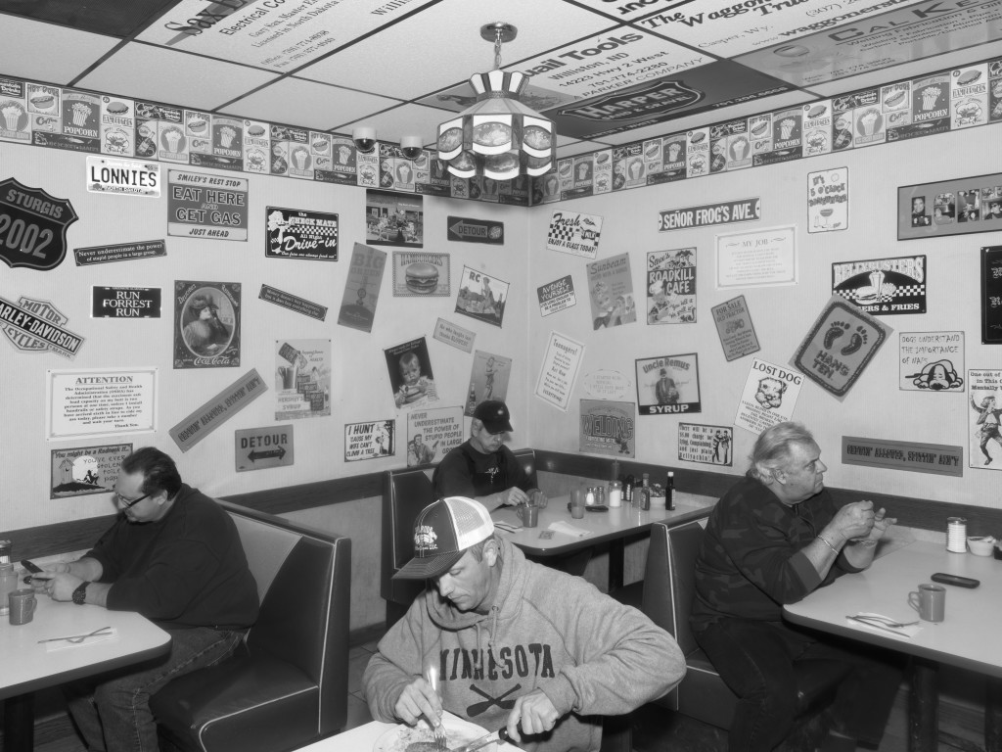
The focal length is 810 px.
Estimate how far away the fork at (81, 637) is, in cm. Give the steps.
Endpoints: (39, 643), (112, 628)
Actual size ~ 22.8 cm
Size in pixels = sqrt((112 - 39)**2 + (643 - 628)**2) = 75 px
Depth = focal length * actual size / size in pixels = 810 * 22.8 / 75 = 246.2 cm
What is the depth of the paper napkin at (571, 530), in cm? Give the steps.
Endpoints: (549, 524), (589, 533)
Actual size ~ 18.7 cm
Size in pixels = sqrt((589 - 549)**2 + (533 - 524)**2) = 41 px
Depth = focal length * actual size / size in pixels = 810 * 18.7 / 41 = 369.4 cm
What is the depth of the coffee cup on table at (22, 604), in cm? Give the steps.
Endpoints: (22, 588), (22, 625)
Actual size ~ 11.8 cm
Size in pixels = 625 - 588 = 37 px
Depth = focal length * actual size / size in pixels = 810 * 11.8 / 37 = 258.3 cm
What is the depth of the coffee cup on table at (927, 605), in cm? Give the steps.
Endpoints: (928, 582), (928, 622)
Actual size ~ 12.2 cm
Size in pixels = 622 - 582 = 40 px
Depth = focal length * actual size / size in pixels = 810 * 12.2 / 40 = 247.1 cm
